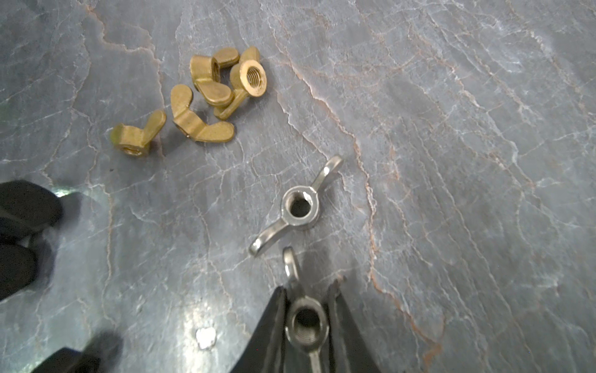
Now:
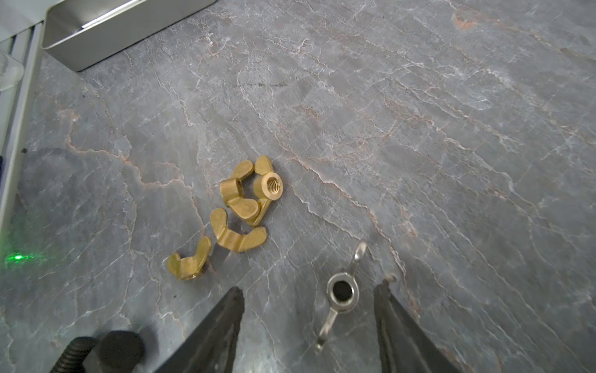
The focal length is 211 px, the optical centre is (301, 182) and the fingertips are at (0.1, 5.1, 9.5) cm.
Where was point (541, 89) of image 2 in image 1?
[580, 69]
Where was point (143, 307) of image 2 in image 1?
[72, 172]
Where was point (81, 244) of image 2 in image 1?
[14, 87]
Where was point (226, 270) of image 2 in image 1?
[178, 158]
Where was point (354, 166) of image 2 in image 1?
[353, 90]
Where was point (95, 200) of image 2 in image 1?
[42, 44]
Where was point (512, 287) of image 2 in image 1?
[481, 254]
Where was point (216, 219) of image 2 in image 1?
[178, 96]
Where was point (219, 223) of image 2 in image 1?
[180, 102]
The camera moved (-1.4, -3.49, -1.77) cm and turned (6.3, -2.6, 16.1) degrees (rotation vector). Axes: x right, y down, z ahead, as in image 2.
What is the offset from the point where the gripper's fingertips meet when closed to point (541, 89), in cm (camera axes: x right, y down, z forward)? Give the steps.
Match in image 1: (580, 69)
Lens distortion: small
Corrected for the turn = (580, 69) rotated by (-6.3, 2.6, -16.1) degrees = (547, 20)
Parallax in y = 20 − 89 = -69 px
Pixels from centre = 20 − 182 = -162 px
Depth = (focal length × move down − pixels from centre × move ahead) / parallax = (211 × (-3.49) − (-162) × (-1.77)) / (-69) = (-736.39 − 286.74) / (-69) = -1023.13 / (-69) = 14.8 cm
Right of the camera ≈ 16.9 cm
Down from the camera ≈ -6.1 cm
From the fingertips = (right, down, depth) − fingertips = (16.9, -6.1, 14.8) − (0.1, 5.1, 9.5) = (16.8, -11.2, 5.3) cm
Would the fingertips close on that exact spot? no
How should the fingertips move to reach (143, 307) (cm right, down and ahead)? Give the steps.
Match in image 1: (72, 172)
Lens distortion: small, but non-square pixels can throw off triangulation
Depth ≈ 14.2 cm
Right of the camera ≈ -10.7 cm
Down from the camera ≈ 7.9 cm
From the fingertips = (right, down, depth) − fingertips = (-10.7, 7.9, 14.2) − (0.1, 5.1, 9.5) = (-10.8, 2.8, 4.7) cm
Would the fingertips close on that exact spot? no
